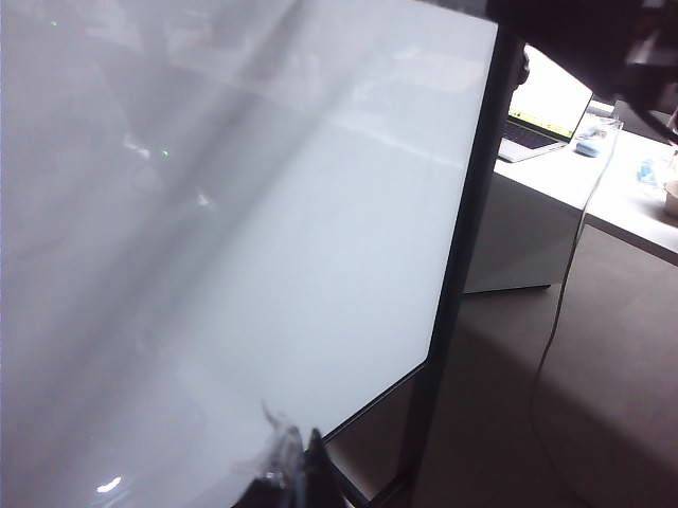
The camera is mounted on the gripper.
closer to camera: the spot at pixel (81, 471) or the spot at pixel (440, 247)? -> the spot at pixel (81, 471)
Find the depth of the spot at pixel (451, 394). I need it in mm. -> around 1531 mm
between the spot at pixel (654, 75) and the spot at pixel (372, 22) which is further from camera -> the spot at pixel (372, 22)
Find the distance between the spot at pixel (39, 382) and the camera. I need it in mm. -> around 304 mm
